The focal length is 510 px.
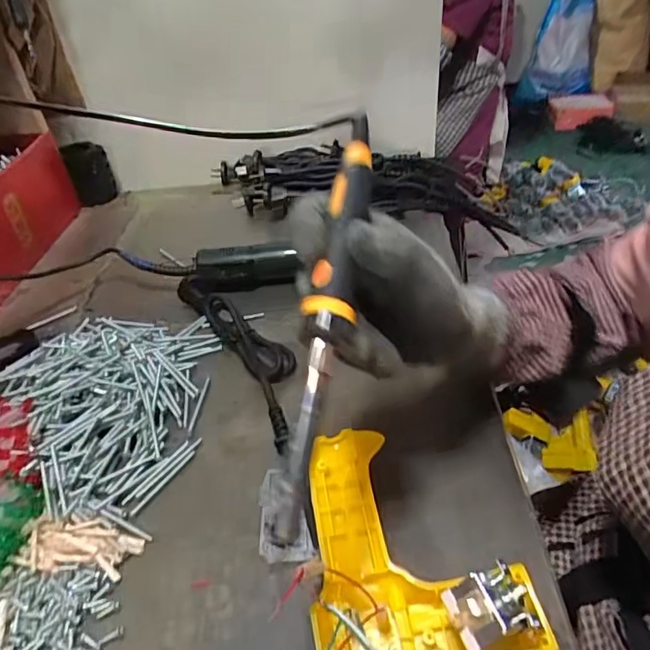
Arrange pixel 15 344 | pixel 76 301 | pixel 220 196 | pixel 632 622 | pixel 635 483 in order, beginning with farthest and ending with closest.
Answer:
pixel 220 196 > pixel 76 301 > pixel 15 344 > pixel 632 622 > pixel 635 483

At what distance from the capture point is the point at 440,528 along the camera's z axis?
332 mm

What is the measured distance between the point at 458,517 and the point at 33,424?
32.5 cm

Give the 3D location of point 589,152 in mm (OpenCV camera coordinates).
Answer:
(1212, -790, 2349)

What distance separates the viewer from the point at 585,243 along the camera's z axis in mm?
1778

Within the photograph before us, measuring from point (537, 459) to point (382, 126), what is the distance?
2.729ft

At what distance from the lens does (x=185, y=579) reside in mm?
323

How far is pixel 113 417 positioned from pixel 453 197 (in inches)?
19.23

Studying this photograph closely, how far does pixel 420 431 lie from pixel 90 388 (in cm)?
26.9

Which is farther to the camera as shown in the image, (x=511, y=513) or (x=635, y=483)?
(x=511, y=513)

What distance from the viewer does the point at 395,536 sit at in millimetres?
332

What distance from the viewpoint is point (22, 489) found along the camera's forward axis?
13.54 inches

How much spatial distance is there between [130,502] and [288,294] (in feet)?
0.858

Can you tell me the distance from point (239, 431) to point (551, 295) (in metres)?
0.255

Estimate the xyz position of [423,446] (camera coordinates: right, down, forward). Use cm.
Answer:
(7.3, 9.0, 37.8)

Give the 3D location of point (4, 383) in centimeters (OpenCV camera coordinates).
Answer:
(-28.6, 5.2, 45.8)

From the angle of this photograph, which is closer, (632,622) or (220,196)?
(632,622)

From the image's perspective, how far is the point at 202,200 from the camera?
0.737m

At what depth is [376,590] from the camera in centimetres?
29.1

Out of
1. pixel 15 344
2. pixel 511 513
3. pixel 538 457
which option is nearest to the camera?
pixel 511 513

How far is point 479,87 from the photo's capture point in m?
1.145

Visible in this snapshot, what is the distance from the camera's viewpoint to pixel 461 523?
1.092 ft

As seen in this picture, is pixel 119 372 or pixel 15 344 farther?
pixel 15 344
